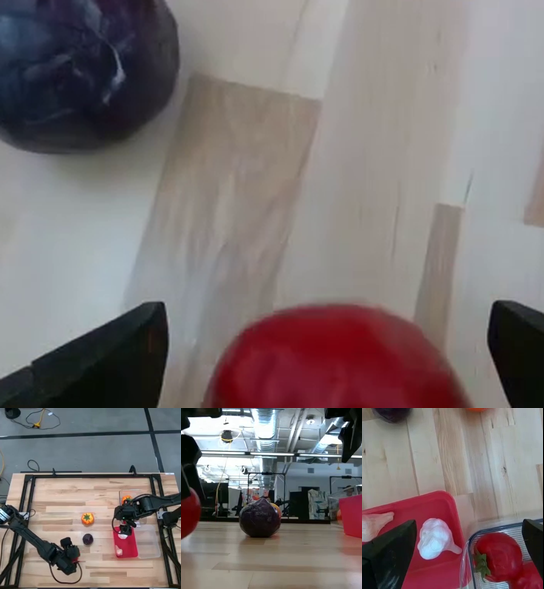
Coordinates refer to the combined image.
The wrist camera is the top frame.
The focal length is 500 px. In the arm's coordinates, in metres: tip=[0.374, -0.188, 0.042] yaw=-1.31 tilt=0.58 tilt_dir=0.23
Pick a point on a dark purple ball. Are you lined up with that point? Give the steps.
Dark purple ball: at (48, 51)
Where the gripper would land: (312, 336)
Error right in the image ≈ -0.068 m
Error up in the image ≈ 0.067 m
Image right, in the arm's axes = (cos(yaw), sin(yaw)) = (cos(-1.31), sin(-1.31)) = (0.258, -0.966)
Image up, in the arm's axes = (-sin(yaw), cos(yaw)) = (0.966, 0.258)
Move = error right * image right + error up * image up = -0.068 * (0.258, -0.966) + 0.067 * (0.966, 0.258) = (0.047, 0.083) m
New position = tip + move = (0.374, -0.188) + (0.047, 0.083) = (0.421, -0.105) m
Length of the move = sqrt(0.047^2 + 0.083^2) = 0.095 m
Lined up (within 0.02 m)? 0.095 >= 0.02, so no
